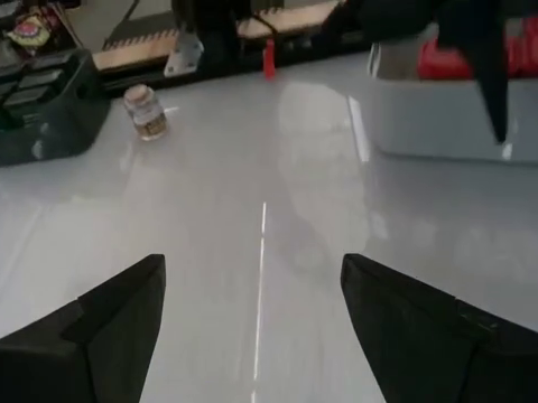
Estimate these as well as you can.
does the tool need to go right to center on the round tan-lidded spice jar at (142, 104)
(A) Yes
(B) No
(B)

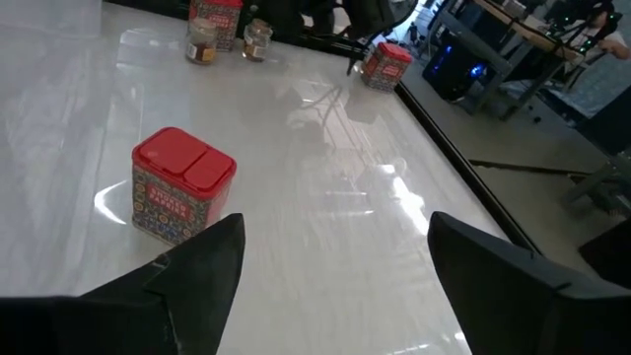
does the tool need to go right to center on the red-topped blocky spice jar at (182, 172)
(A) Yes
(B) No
(B)

